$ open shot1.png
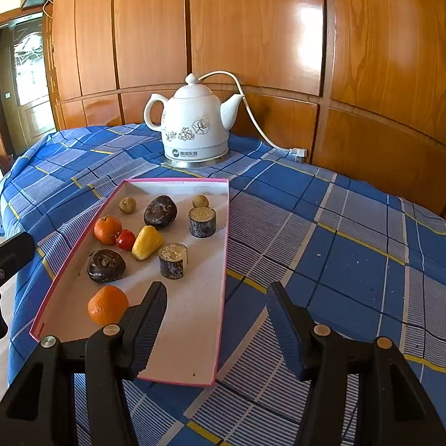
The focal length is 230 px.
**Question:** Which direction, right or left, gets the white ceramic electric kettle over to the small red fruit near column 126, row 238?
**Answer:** left

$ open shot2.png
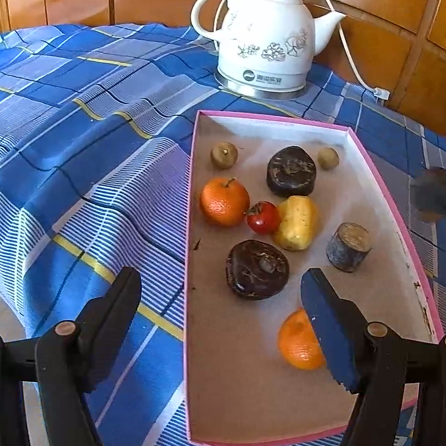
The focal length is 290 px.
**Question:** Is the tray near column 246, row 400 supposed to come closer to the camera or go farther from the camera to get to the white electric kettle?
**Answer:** farther

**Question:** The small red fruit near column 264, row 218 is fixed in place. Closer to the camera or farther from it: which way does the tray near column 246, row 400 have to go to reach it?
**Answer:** farther

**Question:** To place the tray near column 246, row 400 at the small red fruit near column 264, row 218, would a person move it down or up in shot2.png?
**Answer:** up

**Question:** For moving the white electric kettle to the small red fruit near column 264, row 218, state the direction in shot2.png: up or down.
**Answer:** down

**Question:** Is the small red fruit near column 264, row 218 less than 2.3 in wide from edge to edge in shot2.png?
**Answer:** yep

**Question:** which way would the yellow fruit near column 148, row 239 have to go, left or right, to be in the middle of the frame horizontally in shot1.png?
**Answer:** right

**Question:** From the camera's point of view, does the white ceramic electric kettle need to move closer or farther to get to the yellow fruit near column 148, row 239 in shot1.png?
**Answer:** closer

